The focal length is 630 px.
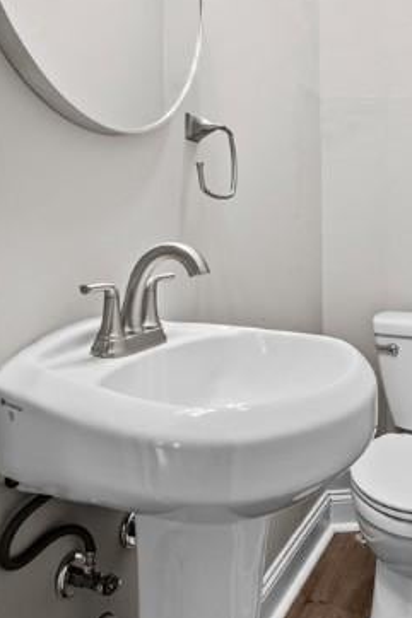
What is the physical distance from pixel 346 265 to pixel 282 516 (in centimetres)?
84

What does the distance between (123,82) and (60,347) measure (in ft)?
1.51

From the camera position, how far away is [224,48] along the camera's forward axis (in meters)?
1.40

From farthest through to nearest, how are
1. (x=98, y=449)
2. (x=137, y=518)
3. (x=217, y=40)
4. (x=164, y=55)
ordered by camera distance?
(x=217, y=40) > (x=164, y=55) > (x=137, y=518) > (x=98, y=449)

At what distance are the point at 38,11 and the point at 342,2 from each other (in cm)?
153

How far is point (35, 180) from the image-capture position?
0.86m

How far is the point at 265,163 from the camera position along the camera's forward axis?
165 centimetres

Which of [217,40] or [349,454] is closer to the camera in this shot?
[349,454]

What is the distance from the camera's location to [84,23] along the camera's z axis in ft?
3.06

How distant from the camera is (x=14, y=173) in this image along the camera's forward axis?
2.70 ft

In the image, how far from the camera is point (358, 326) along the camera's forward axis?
2.14 meters

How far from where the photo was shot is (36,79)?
2.72 ft

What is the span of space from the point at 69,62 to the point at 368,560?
5.50 ft

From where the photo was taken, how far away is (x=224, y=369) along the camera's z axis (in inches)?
41.5

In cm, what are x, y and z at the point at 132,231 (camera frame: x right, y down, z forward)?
(-13, -14, 110)

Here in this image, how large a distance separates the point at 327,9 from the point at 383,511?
5.22 ft

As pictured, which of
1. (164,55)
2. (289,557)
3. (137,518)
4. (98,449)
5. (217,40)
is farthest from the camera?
(289,557)

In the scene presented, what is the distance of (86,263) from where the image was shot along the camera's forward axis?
0.98 metres

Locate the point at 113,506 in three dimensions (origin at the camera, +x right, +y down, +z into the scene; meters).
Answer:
(-0.10, 0.21, 0.73)

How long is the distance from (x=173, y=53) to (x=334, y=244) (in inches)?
44.5

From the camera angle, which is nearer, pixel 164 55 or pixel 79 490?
pixel 79 490

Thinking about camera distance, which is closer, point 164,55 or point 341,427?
point 341,427

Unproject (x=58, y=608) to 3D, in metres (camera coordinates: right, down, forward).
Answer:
(-0.21, 0.42, 0.96)
